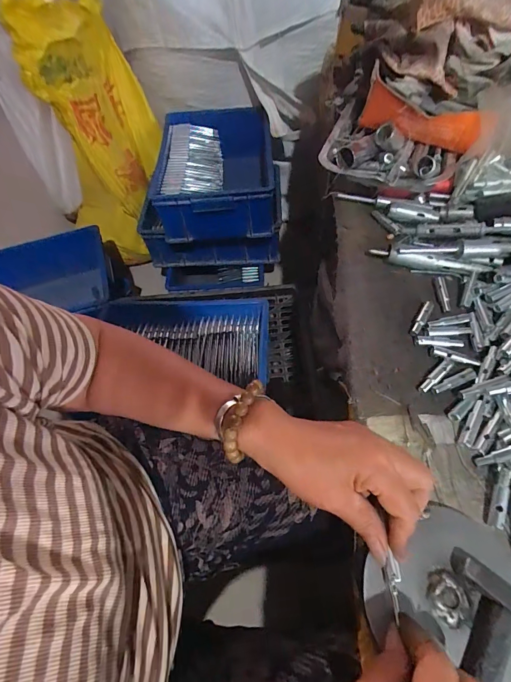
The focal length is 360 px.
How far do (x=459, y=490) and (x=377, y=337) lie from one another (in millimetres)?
173

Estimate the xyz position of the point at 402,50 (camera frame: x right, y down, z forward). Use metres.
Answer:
(0.196, -0.388, 0.475)

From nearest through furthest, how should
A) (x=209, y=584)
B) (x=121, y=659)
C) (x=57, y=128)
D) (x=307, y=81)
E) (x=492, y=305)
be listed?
(x=121, y=659)
(x=492, y=305)
(x=209, y=584)
(x=307, y=81)
(x=57, y=128)

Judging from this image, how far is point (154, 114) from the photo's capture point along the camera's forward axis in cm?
117.4

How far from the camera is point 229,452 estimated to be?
0.303m

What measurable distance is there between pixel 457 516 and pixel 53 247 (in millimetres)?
1150

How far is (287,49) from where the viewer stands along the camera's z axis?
2.849 feet

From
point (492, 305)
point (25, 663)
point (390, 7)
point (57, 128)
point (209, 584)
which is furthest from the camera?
point (57, 128)

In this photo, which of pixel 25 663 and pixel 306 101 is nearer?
pixel 25 663

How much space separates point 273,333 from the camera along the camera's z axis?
0.832 m

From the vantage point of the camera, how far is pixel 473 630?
0.848 ft

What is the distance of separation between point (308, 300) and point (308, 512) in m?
0.685

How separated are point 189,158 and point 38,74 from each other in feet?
1.151

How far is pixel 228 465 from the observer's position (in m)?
0.427

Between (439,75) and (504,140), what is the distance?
0.119 meters

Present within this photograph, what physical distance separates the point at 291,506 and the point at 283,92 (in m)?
0.992

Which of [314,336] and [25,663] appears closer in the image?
[25,663]

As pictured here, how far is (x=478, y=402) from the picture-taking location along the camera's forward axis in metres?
0.356

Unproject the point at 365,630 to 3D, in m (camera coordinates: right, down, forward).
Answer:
(0.083, 0.220, 0.270)

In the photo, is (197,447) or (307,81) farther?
(307,81)

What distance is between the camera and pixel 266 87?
0.935m

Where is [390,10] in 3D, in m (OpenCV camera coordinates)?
(0.178, -0.438, 0.471)

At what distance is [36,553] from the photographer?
0.753ft
